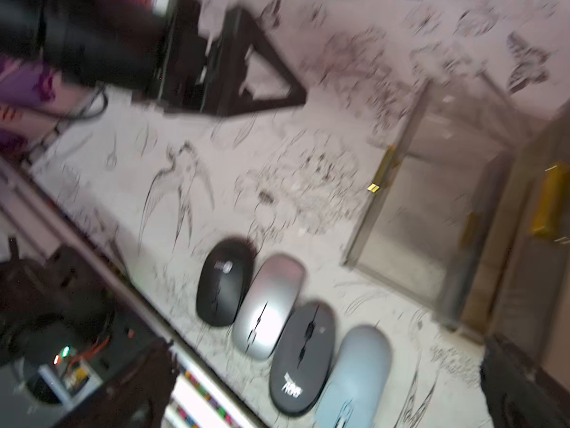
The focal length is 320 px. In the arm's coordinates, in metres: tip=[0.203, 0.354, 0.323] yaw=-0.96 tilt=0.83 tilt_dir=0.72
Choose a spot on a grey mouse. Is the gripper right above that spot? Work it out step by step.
Grey mouse: at (273, 292)
Going straight down, the gripper lands at: (358, 317)
Offset right in the picture ≈ -0.100 m
Offset up in the picture ≈ 0.025 m
Picture right, in the arm's axes = (cos(yaw), sin(yaw)) = (cos(-0.96), sin(-0.96)) = (0.574, -0.819)
Picture up, in the arm's axes = (-sin(yaw), cos(yaw)) = (0.819, 0.574)
Move = offset right × picture right + offset up × picture up = -0.100 × (0.574, -0.819) + 0.025 × (0.819, 0.574) = (-0.037, 0.096) m
Goal = tip + move = (0.203, 0.354) + (-0.037, 0.096) = (0.166, 0.450) m
Distance to move = √((-0.037)² + 0.096²) = 0.103 m
Lined up (within 0.02 m)? 0.103 ≥ 0.02, so no
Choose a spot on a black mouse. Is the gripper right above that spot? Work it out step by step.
Black mouse: at (304, 351)
Going straight down, the gripper lands at: (358, 317)
Offset right in the picture ≈ -0.059 m
Offset up in the picture ≈ -0.033 m
Picture right, in the arm's axes = (cos(yaw), sin(yaw)) = (cos(-0.96), sin(-0.96)) = (0.574, -0.819)
Picture up, in the arm's axes = (-sin(yaw), cos(yaw)) = (0.819, 0.574)
Move = offset right × picture right + offset up × picture up = -0.059 × (0.574, -0.819) + (-0.033) × (0.819, 0.574) = (-0.061, 0.029) m
Goal = tip + move = (0.203, 0.354) + (-0.061, 0.029) = (0.142, 0.383) m
Distance to move = √((-0.061)² + 0.029²) = 0.068 m
Lined up (within 0.02 m)? 0.068 ≥ 0.02, so no
